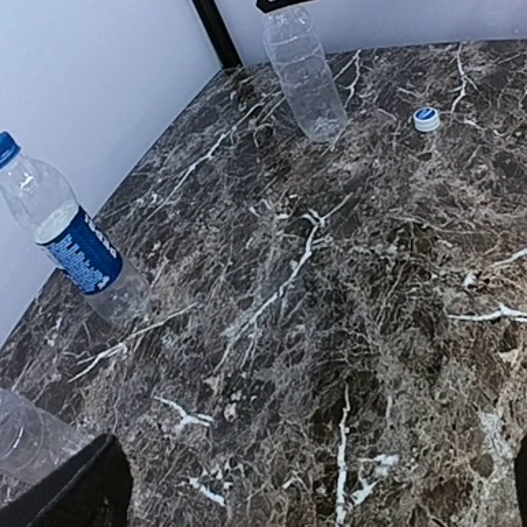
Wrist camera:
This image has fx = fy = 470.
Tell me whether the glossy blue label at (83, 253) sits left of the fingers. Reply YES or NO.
YES

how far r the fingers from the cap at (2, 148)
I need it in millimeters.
360 mm

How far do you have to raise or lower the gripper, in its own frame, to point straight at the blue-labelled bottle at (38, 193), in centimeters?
3.9 cm down

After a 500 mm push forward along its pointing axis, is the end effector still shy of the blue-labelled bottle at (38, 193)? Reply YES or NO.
NO

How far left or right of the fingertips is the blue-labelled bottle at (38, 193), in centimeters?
23.7 cm to the left

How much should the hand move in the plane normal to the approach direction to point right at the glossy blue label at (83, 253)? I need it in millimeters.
211 mm to the left / 102 mm down

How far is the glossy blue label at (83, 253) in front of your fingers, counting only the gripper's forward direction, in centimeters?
27.6 cm

